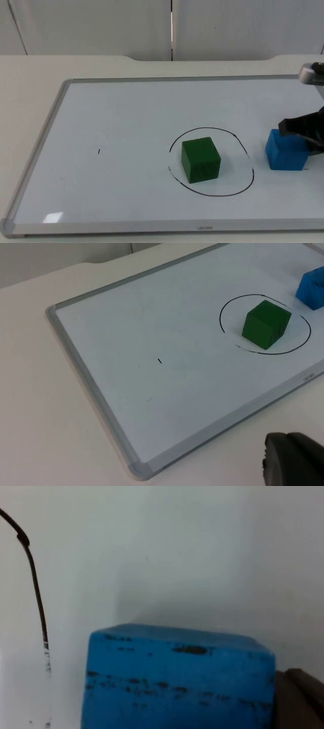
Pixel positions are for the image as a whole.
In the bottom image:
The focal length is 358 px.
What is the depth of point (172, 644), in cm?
10.1
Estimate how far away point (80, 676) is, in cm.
15.3
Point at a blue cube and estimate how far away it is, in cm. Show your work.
Position in the image: (180, 680)
Opposite edges: (85, 677), (275, 677)
Size in pixels = 275 - 85 = 190 px
Physical size ≈ 5.2 cm
Distance from the camera = focal length · physical size / size in pixels = 358 · 5.2 / 190 = 9.8 cm
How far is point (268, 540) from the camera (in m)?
0.144
